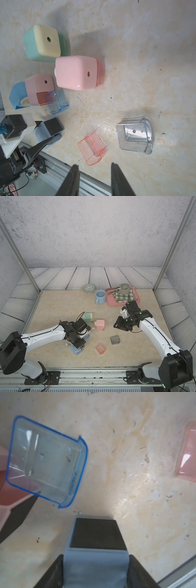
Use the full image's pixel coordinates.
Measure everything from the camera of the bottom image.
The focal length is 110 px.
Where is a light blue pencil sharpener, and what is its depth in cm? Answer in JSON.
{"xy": [95, 534], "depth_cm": 9.7}
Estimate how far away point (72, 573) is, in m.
0.079
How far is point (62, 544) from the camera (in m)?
0.132
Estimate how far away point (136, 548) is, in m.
0.139
